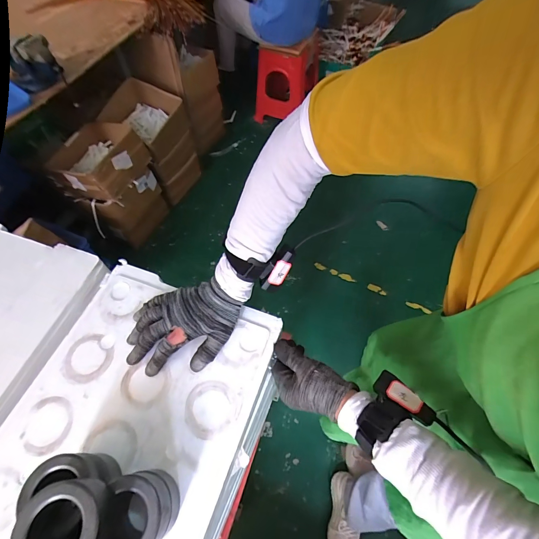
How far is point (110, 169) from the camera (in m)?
1.34
